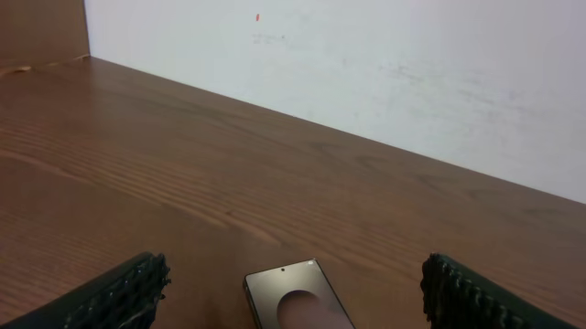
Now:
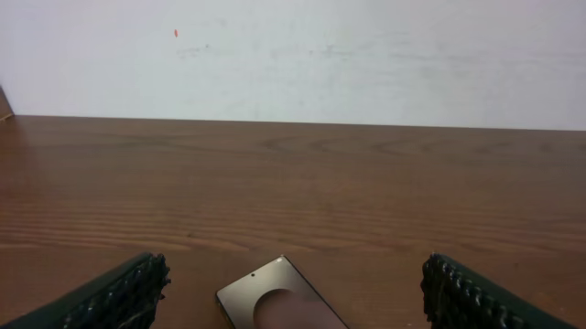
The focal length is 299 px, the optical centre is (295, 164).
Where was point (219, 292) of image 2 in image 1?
[248, 277]
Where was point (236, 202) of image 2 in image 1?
[277, 194]
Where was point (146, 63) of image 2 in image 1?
[221, 39]
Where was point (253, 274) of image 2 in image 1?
[283, 269]
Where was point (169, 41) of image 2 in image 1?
[249, 24]
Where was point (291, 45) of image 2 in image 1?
[364, 56]
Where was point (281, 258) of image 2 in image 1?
[312, 261]
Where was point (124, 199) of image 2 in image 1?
[174, 162]
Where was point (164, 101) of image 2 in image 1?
[226, 79]
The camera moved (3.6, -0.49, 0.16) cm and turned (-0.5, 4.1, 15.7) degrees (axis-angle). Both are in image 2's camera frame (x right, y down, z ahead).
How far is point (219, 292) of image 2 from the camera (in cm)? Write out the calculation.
In image 1: (248, 277)
Lens distortion: small
Without the rotation = (248, 277) rotated by (0.5, -4.1, -15.7) degrees = (259, 287)
Shift in x = 259 − 219 = 40 px
Pixels from centre = 259 − 295 = -36 px
Depth = (focal length × move right − pixels from centre × move ahead) / shift = (299 × 3.6 − (-36) × 0.16) / 40 = (1076.4 − (-5.76)) / 40 = 1082.16 / 40 = 27.1 cm
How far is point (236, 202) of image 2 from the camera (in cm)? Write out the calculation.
In image 1: (277, 194)
Lens distortion: small
Without the rotation = (277, 194) rotated by (0.5, -4.1, -15.7) degrees = (264, 198)
Shift in x = 264 − 236 = 28 px
Pixels from centre = 264 − 295 = -31 px
Depth = (focal length × move right − pixels from centre × move ahead) / shift = (299 × 3.6 − (-31) × 0.16) / 28 = (1076.4 − (-4.96)) / 28 = 1081.36 / 28 = 38.6 cm
